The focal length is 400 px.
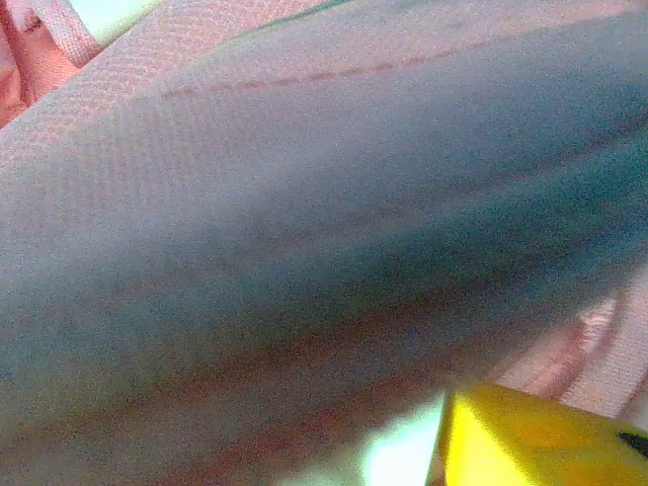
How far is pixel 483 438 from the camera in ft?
0.22

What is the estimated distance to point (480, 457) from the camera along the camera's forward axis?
68 millimetres

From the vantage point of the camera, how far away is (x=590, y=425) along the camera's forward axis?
0.214ft

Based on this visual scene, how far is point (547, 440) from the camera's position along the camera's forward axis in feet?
0.23

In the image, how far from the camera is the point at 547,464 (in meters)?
0.06

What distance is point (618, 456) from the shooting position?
0.189 ft

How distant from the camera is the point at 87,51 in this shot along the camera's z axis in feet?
0.42

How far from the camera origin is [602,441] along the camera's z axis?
6.1cm

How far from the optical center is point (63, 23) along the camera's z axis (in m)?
0.12
